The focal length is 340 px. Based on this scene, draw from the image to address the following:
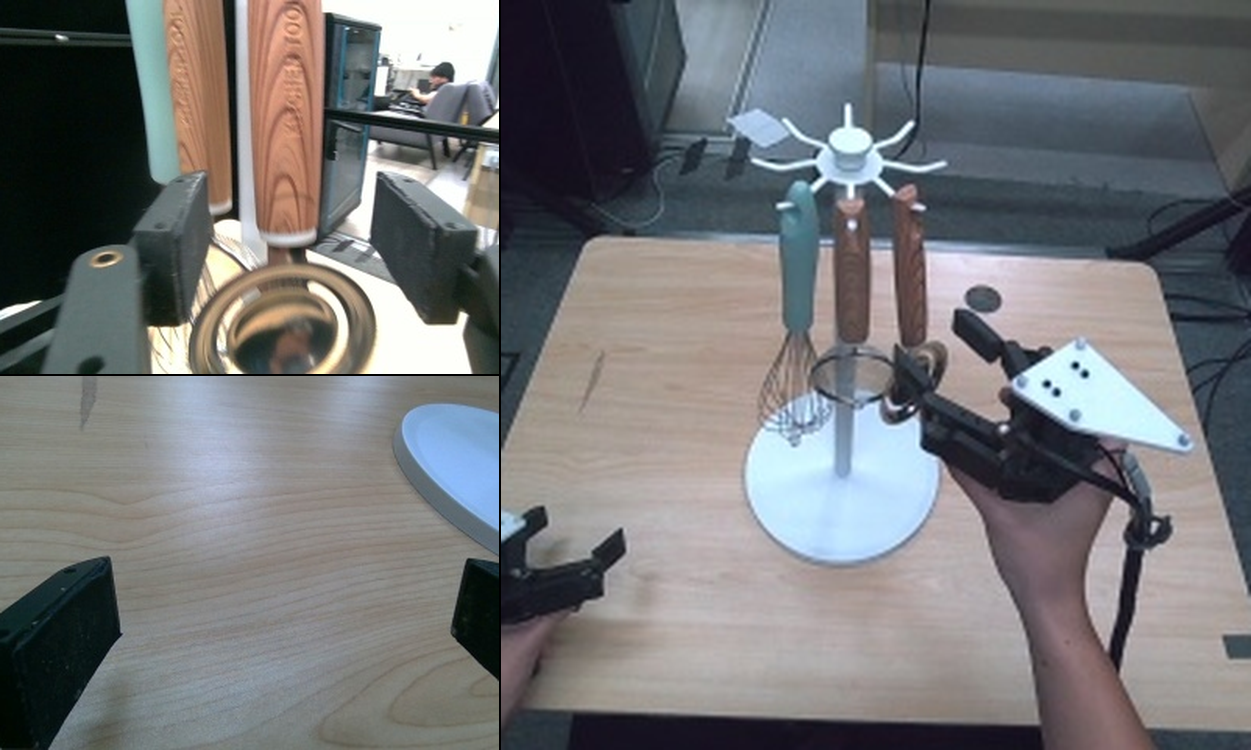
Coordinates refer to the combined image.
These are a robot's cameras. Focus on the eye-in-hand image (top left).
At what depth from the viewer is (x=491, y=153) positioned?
125.9 cm

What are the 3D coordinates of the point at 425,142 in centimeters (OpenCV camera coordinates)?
(153.7, -38.9, 286.0)

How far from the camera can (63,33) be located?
3.214 ft

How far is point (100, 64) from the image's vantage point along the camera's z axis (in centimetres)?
109.1

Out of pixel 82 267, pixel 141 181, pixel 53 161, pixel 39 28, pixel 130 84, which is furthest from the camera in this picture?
pixel 141 181

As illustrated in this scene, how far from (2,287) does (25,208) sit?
0.255 meters

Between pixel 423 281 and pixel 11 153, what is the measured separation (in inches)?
45.55

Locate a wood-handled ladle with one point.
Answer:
[286, 117]

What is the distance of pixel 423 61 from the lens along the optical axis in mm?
4311

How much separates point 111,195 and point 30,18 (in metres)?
0.581

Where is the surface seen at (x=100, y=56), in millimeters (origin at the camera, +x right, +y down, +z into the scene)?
(-461, -406, 1084)

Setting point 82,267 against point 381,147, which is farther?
point 381,147

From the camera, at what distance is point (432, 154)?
2883 millimetres

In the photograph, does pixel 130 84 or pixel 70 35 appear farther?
pixel 130 84

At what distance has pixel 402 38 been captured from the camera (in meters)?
4.369

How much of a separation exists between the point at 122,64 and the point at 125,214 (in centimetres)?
53.7

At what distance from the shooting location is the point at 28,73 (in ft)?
3.155

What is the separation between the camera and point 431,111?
113.61 inches
